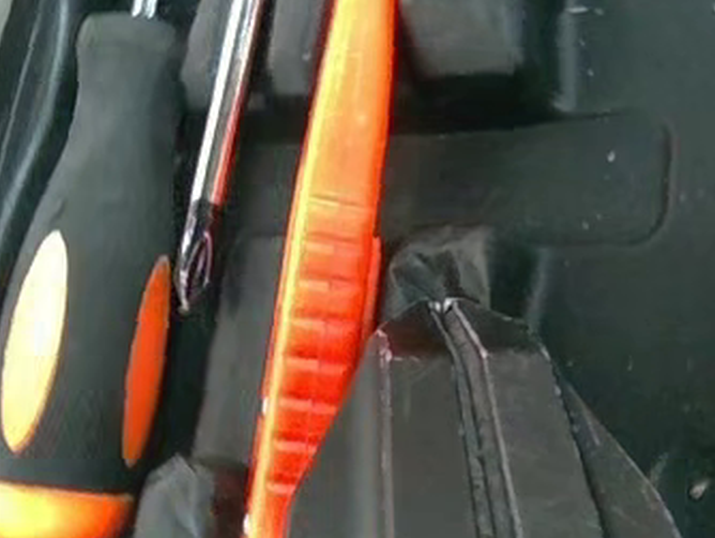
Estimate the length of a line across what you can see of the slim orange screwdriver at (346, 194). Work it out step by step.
Real size ≈ 1.1 cm
Edge pixels: (296, 188), (383, 200)
Apparent size = √((383 - 296)² + (200 - 188)²) = 88 px
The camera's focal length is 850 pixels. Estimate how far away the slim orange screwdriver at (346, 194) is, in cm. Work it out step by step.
Depth = focal length · real size / apparent size = 850 · 1.1 / 88 = 10.6 cm
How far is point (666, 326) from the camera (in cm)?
10.5
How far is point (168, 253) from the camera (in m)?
0.127
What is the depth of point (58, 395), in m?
0.118
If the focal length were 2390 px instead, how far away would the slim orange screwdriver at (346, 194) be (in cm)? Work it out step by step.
Depth = focal length · real size / apparent size = 2390 · 1.1 / 88 = 29.9 cm
